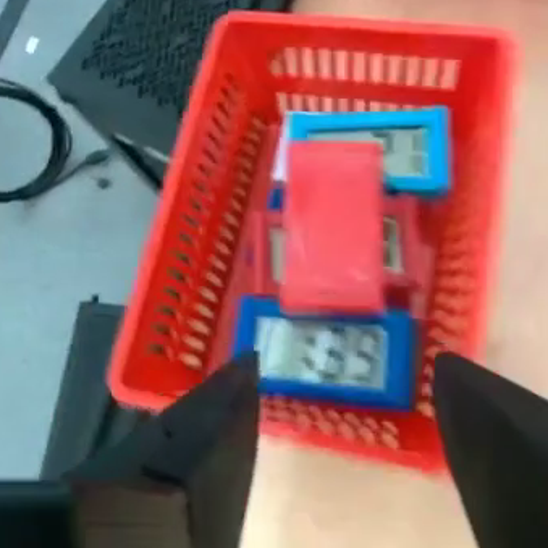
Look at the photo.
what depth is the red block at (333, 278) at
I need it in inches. 7in
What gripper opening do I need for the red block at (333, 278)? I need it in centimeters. 3cm
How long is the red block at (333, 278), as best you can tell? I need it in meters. 0.06m
